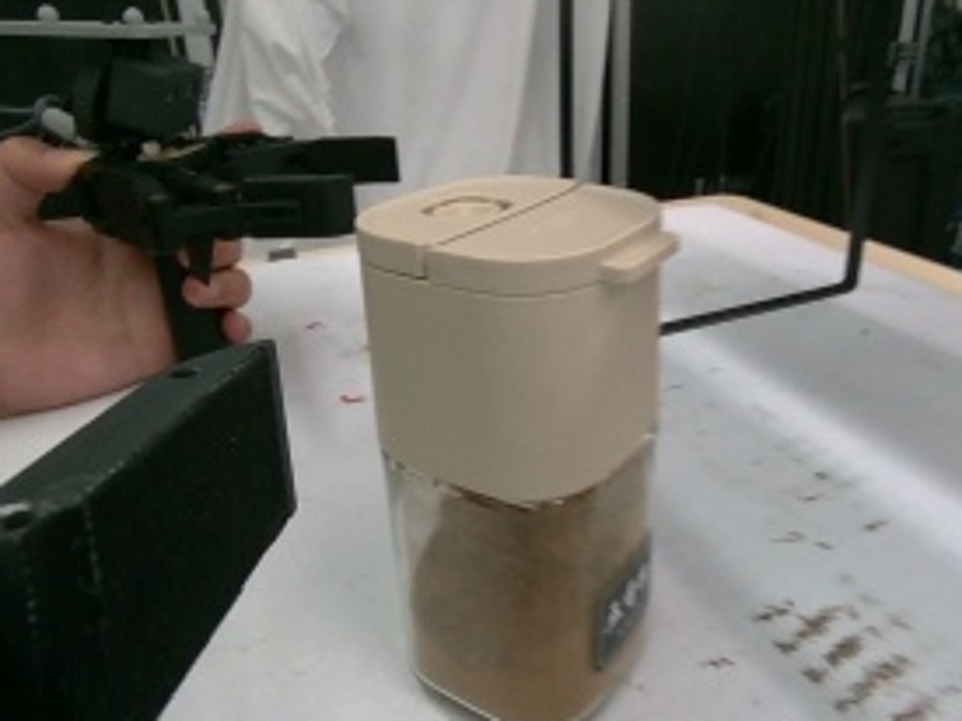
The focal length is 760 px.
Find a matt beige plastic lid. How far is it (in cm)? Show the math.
Position in the image: (501, 236)
Edges: (358, 236), (669, 236)
Span in pixels = 669 − 358 = 311 px
Actual span ≈ 6.3 cm
Depth = focal length × actual span / span in pixels = 760 × 6.3 / 311 = 15.4 cm
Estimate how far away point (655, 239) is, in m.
0.159
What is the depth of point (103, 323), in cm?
34.9
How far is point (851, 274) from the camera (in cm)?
47.6
